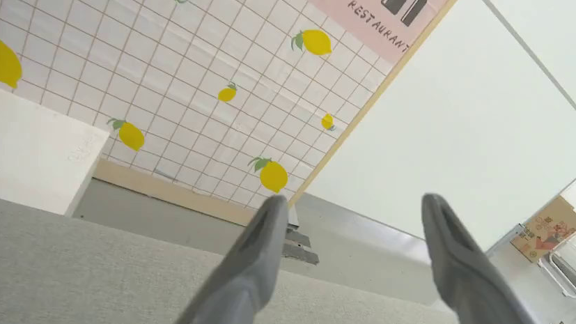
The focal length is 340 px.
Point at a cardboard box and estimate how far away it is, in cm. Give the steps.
Position in the image: (554, 224)
Opposite edges: (521, 251), (572, 209)
Apparent span = sqrt((572 - 521)**2 + (251 - 209)**2) = 66 px
True span ~ 47.6 cm
Distance from the camera = focal length * true span / apparent span = 340 * 47.6 / 66 = 245.2 cm
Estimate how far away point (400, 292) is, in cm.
120.9
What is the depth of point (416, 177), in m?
1.223
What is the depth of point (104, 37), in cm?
59.8
